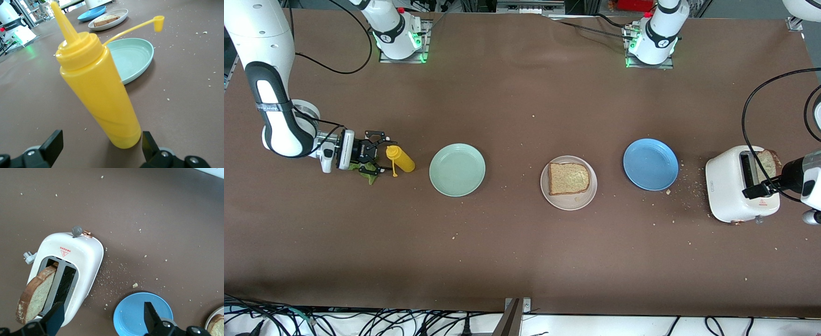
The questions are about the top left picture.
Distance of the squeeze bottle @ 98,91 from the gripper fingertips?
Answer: That's about 2.9 in.
